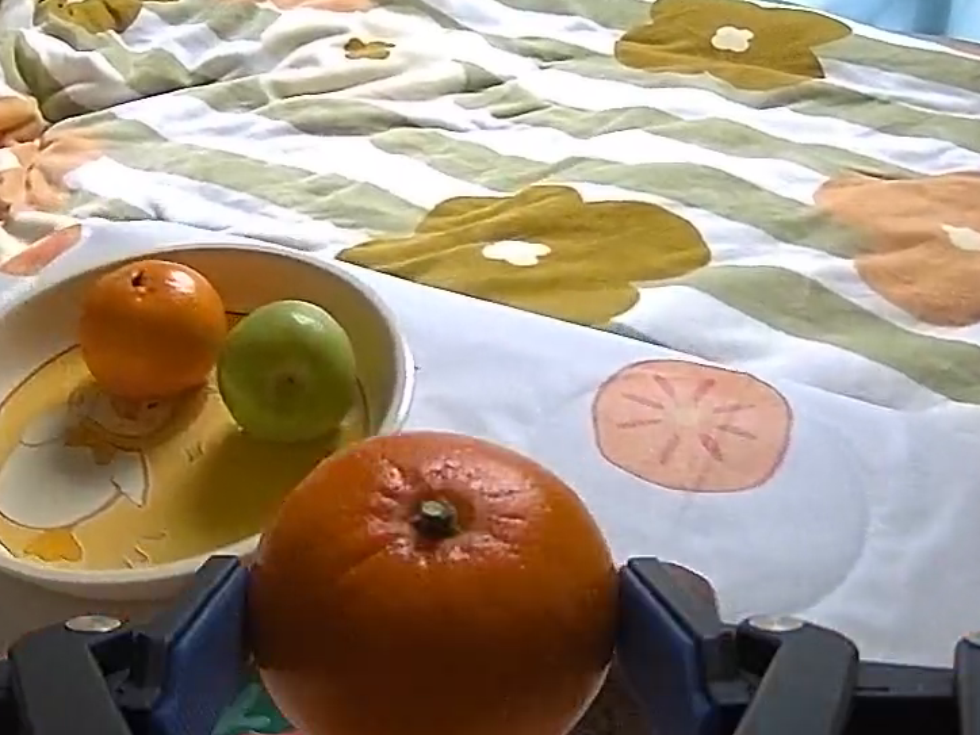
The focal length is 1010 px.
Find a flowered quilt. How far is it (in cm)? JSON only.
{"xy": [964, 234], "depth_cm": 81.8}
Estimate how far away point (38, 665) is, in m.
0.09
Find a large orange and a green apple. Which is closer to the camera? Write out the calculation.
Large orange: at (429, 607), depth: about 11.9 cm
Green apple: at (287, 368), depth: about 36.1 cm
Comparison: 11.9 < 36.1
Answer: large orange
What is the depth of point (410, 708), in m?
0.12
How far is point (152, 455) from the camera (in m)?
0.38
